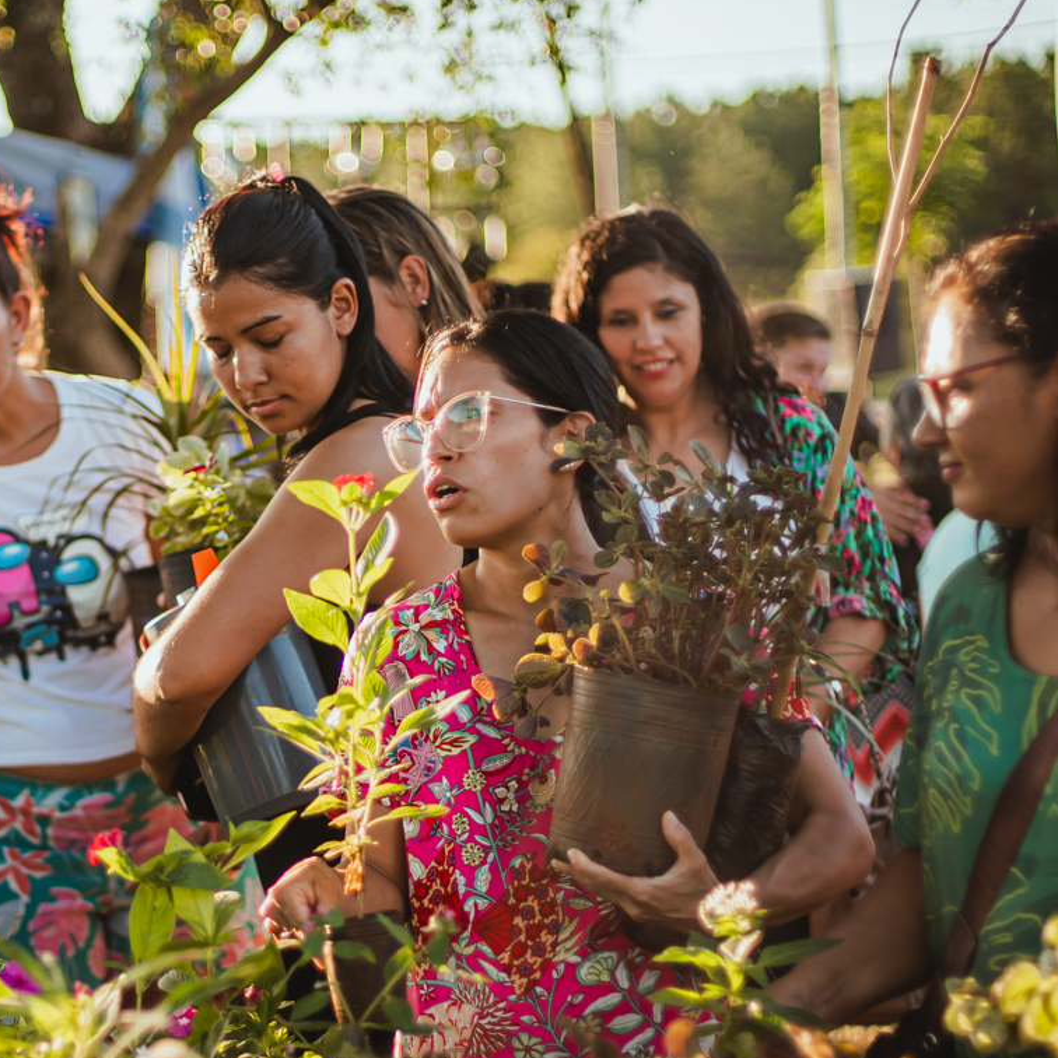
The wooden stake at (880, 295) is at a depth of 1.68 meters.
